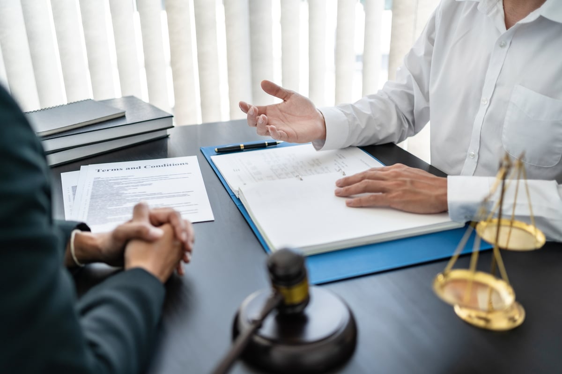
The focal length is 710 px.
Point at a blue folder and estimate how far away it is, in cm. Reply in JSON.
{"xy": [367, 252], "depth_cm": 101.3}
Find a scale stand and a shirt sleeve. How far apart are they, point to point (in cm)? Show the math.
Scale stand: at (483, 286), depth ≈ 84.8 cm
Shirt sleeve: at (387, 104), depth ≈ 151.6 cm
Gap across the image ≈ 29.4 cm
Depth gap = 151.6 − 84.8 = 66.8 cm
Straight-line distance = √(gap across the image² + depth gap²) = √(29.4² + 66.8²) = 73.0 cm
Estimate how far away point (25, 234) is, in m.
0.743
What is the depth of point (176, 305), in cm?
92.3
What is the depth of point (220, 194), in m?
1.195
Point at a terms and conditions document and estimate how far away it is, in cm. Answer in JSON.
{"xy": [138, 186], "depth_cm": 121.7}
